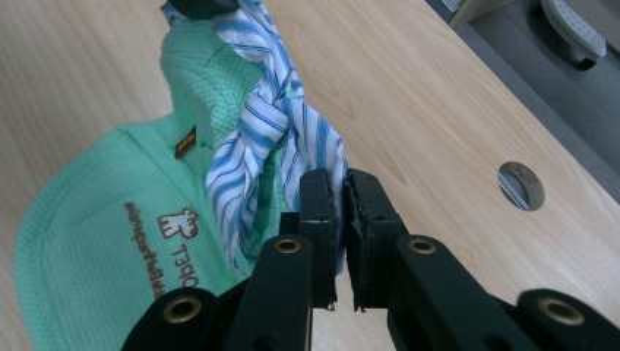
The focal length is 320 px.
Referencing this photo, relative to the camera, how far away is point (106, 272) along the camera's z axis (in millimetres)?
184

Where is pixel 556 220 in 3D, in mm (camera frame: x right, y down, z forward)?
(221, 39, 280)

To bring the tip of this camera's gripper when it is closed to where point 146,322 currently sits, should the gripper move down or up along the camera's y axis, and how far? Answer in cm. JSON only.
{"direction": "down", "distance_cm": 1.7}

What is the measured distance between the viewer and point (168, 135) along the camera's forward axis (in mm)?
225

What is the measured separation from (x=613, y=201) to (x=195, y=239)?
0.38m

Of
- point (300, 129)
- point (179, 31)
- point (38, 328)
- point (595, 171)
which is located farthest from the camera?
point (595, 171)

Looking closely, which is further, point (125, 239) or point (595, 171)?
point (595, 171)

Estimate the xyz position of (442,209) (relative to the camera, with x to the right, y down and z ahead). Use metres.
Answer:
(0.109, 0.027, 0.258)

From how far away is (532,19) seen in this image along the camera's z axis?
53.20 inches

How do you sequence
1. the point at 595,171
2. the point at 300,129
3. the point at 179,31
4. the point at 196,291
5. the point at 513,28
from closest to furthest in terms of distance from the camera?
the point at 196,291 → the point at 300,129 → the point at 179,31 → the point at 595,171 → the point at 513,28

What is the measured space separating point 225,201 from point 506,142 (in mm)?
302

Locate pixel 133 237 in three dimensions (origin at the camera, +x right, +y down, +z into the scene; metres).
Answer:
(-0.108, 0.038, 0.195)

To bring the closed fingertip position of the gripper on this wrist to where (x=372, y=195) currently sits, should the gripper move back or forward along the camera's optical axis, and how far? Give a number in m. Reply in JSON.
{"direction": "back", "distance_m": 0.027}

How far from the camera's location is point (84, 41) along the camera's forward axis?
0.25 m

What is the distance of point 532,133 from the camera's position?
1.045ft

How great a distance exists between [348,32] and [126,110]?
21.6cm

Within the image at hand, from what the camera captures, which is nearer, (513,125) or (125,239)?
(125,239)

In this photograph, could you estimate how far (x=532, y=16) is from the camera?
136.2 centimetres

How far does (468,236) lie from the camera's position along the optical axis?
0.833 feet

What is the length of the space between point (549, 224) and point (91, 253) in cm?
35.2

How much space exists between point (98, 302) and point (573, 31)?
167.4 centimetres

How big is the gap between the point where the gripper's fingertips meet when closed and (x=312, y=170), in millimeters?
23

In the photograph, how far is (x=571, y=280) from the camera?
259mm

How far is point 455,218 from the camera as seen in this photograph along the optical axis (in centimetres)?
25.7

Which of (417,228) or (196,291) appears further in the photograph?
(417,228)

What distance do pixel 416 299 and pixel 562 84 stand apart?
154.8 centimetres

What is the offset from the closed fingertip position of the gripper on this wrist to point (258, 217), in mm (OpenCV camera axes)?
(-27, 6, -1)
